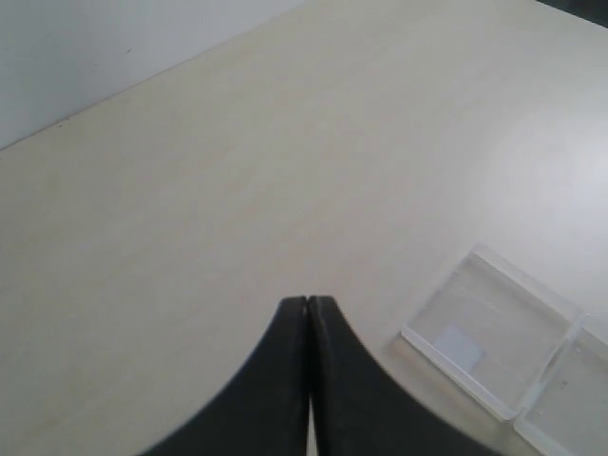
[request] need distance the spot at pixel (x=604, y=51) to the spot at pixel (x=108, y=408)
[centimetres]
[reply] 70.7
[request] Find the distance between the spot at pixel (x=367, y=66) and the camera. [centimetres]
[reply] 59.1
[request] What's the distance to the spot at pixel (x=550, y=119) from the camera position in centimetres?
[reply] 53.3
[request] Distance from the spot at pixel (x=367, y=66) to the spot at pixel (x=80, y=130) in centimetres?
[reply] 34.4
[request] Along the viewing direction, how far away is the spot at pixel (x=378, y=47) in centimetres?
[reply] 62.0
[request] Say the depth of the spot at pixel (x=108, y=408). [centimetres]
[reply] 31.9
[request] Distance to the spot at pixel (x=604, y=51) exceeds distance to the spot at pixel (x=601, y=171) by how much in centimetres?
[reply] 14.9
